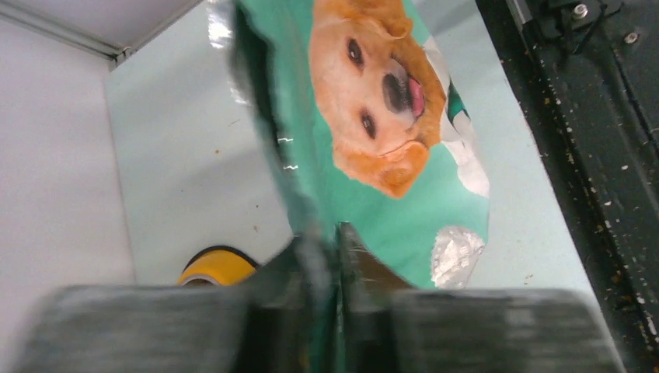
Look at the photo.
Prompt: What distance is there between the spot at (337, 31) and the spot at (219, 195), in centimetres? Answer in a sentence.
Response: They're about 44.3 cm apart.

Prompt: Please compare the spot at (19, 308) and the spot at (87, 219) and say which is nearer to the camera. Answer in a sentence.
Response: That's the spot at (19, 308).

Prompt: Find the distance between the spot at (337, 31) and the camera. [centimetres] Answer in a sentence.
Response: The spot at (337, 31) sits about 17.5 cm away.

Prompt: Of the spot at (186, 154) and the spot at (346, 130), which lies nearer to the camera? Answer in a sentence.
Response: The spot at (346, 130) is closer to the camera.

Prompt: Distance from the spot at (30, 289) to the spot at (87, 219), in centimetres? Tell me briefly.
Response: approx 14.0 cm

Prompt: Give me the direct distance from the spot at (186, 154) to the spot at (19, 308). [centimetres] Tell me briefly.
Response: About 32.9 cm, straight-line.

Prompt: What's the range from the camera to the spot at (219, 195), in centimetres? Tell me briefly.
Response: 56.2 cm, roughly.

